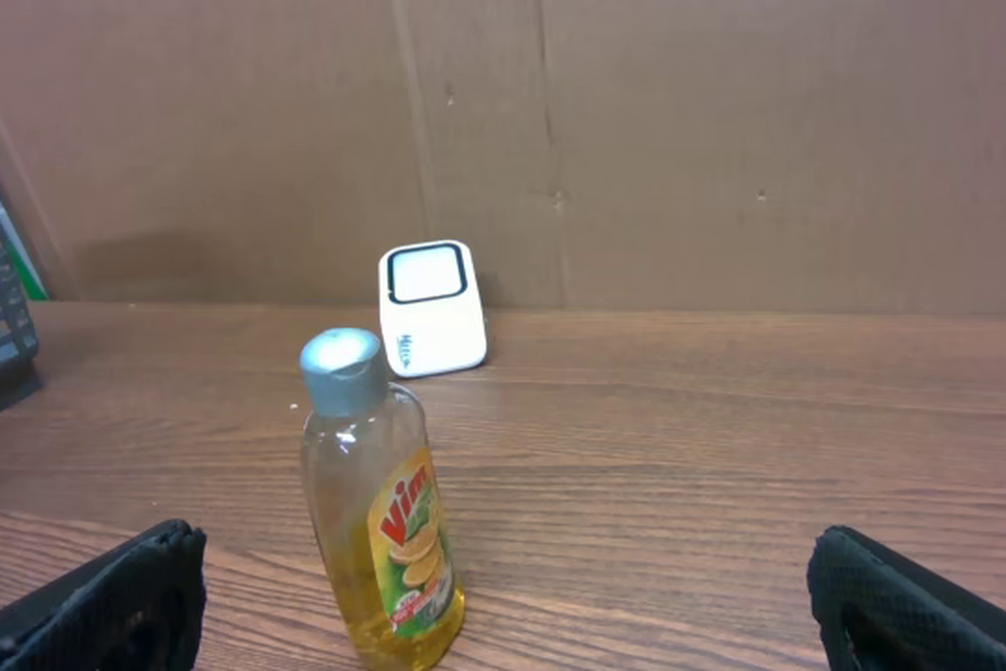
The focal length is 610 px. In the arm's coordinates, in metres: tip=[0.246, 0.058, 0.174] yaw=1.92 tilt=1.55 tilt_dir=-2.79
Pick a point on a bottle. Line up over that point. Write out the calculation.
Bottle: pixel (371, 492)
Spot straight below the gripper: below the picture
Gap right in the picture ≈ -0.069 m
Gap up in the picture ≈ 0.117 m
Picture right, in the arm's axes = (cos(yaw), sin(yaw)) = (cos(1.92), sin(1.92)) = (-0.342, 0.940)
Picture up, in the arm's axes = (-sin(yaw), cos(yaw)) = (-0.940, -0.342)
Move = gap right · picture right + gap up · picture up = -0.069 · (-0.342, 0.940) + 0.117 · (-0.940, -0.342) = (-0.086, -0.105) m
New position = tip + move = (0.246, 0.058) + (-0.086, -0.105) = (0.160, -0.047) m
Distance to move = √((-0.086)² + (-0.105)²) = 0.136 m
Lined up before the move (within 0.02 m)? 0.136 ≥ 0.02, so no
